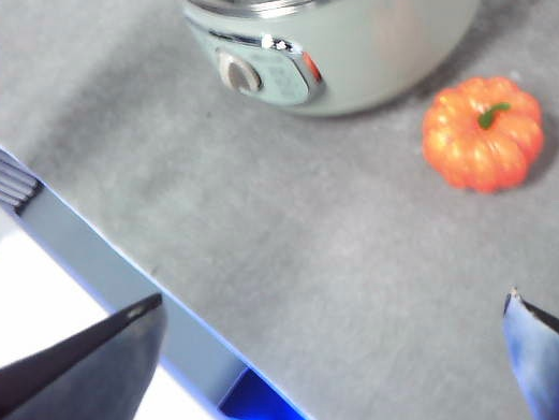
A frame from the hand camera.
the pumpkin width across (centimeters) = 8
